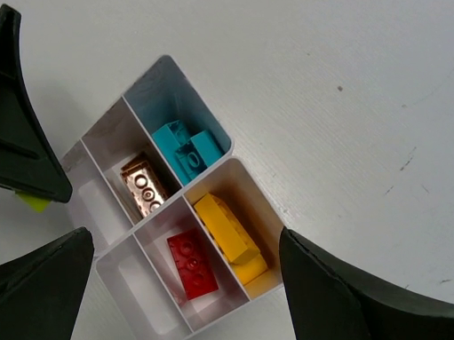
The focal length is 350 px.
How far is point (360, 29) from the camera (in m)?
0.411
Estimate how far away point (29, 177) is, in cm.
22.4
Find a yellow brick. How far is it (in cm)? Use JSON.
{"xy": [230, 235], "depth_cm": 29.1}
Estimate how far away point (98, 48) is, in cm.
42.0
